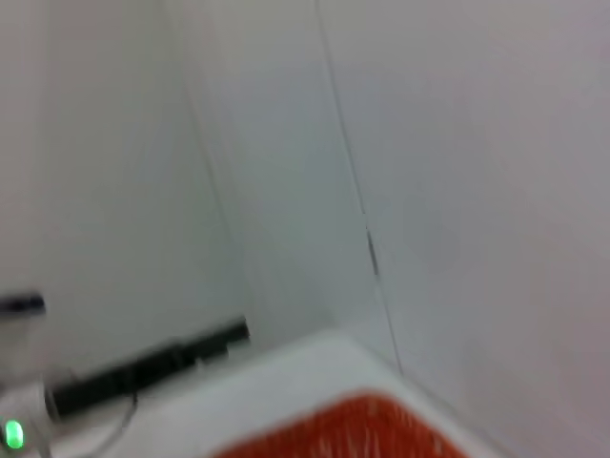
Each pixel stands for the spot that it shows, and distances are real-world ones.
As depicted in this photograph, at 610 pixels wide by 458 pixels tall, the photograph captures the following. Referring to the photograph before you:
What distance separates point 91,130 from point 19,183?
0.132m

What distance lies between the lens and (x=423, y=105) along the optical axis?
0.436 m

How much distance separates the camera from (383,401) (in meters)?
0.457

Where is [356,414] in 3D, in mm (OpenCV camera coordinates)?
(37, 148, 466)

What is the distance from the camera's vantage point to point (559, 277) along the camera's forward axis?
1.201ft

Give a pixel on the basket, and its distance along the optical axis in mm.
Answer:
(362, 430), 464 mm

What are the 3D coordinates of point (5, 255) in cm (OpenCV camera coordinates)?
(-46.2, 3.8, 88.0)

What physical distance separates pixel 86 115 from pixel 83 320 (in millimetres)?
326

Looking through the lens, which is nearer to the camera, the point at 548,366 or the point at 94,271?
the point at 548,366

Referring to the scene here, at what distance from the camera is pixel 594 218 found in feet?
1.071

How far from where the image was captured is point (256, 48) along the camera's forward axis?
0.703 m

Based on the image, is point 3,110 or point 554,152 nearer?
point 554,152

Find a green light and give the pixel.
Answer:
(14,434)

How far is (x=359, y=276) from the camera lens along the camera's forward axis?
2.106ft

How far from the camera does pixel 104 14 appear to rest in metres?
0.897

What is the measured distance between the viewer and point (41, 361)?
0.920 m

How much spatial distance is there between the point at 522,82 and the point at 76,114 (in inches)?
29.35

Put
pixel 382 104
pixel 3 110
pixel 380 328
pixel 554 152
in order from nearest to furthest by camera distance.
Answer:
pixel 554 152 < pixel 382 104 < pixel 380 328 < pixel 3 110

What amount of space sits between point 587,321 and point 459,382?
188 millimetres
